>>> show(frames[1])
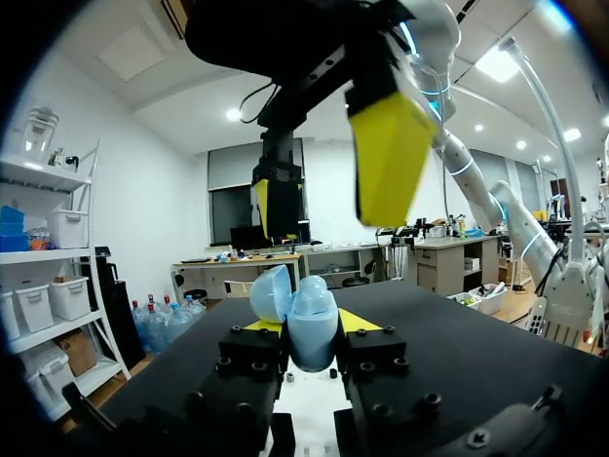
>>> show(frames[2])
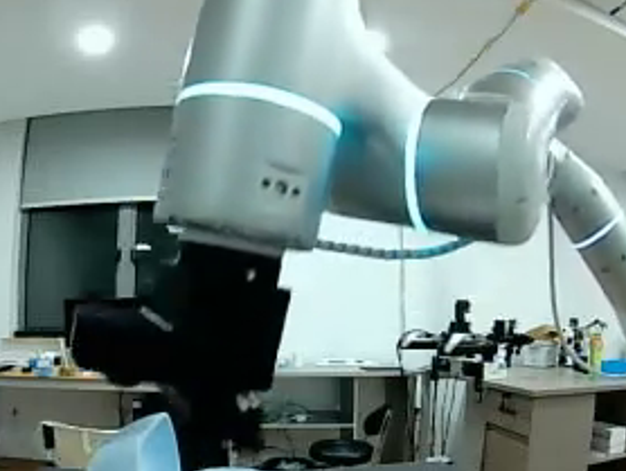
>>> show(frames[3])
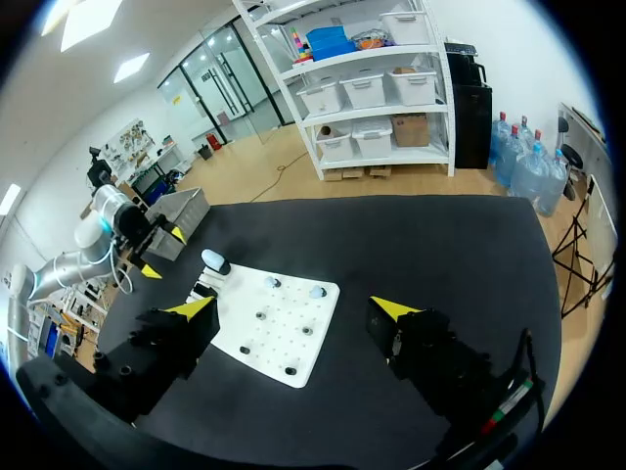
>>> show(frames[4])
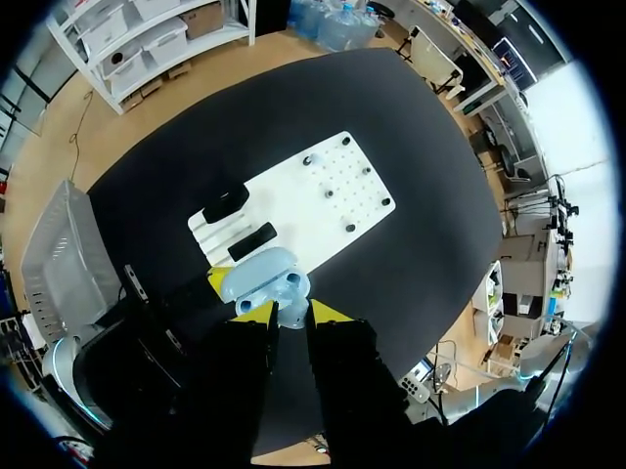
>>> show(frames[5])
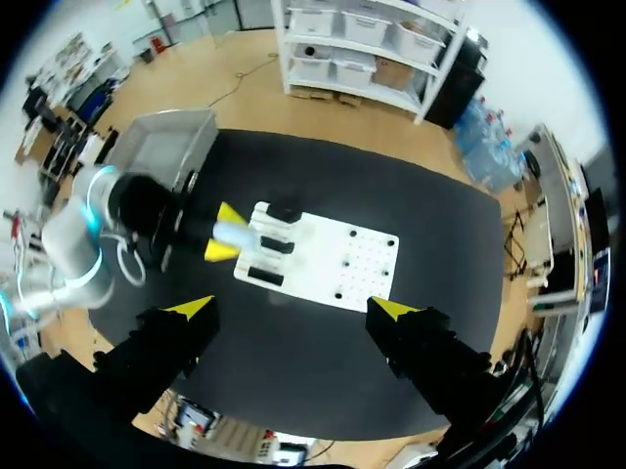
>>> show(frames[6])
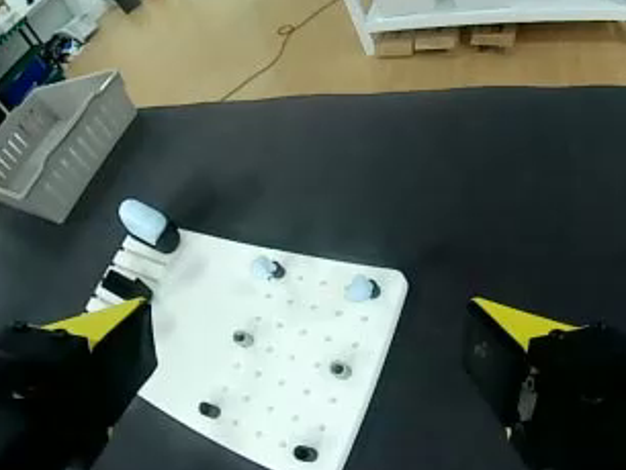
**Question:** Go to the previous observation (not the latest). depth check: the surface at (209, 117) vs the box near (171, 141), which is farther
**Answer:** The more distant is the box near (171, 141).

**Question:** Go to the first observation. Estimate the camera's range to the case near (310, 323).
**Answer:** I'd say 0.08m.

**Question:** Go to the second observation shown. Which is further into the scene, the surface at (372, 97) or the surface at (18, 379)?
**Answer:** the surface at (18, 379)

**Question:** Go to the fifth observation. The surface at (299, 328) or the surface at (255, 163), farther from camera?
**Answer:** I'd go with the surface at (255, 163).

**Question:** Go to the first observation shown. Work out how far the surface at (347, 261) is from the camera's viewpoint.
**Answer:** Depth: 2.80m.

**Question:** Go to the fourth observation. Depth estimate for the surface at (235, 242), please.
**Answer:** Estimated at 0.28m.

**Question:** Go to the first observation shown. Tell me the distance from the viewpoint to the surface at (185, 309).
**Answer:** Depth: 1.45m.

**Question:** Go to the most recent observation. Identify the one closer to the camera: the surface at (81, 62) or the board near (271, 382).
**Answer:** Pretty sure it's the board near (271, 382).

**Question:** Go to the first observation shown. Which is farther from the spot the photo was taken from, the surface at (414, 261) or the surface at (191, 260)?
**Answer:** The surface at (191, 260) is further.

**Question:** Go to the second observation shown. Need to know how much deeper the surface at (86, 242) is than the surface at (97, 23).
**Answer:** 0.92m farther.

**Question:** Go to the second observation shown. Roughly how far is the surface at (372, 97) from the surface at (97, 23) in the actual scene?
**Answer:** About 2.28m.

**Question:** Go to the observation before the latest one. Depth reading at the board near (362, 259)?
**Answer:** Roughly 0.37m.

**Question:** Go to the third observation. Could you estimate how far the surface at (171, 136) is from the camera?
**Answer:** I'd say 3.63m.

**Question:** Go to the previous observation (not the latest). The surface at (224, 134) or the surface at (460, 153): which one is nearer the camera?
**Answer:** Pretty sure it's the surface at (224, 134).

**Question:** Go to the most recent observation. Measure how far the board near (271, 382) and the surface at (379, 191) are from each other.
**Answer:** They're about 0.17m apart.

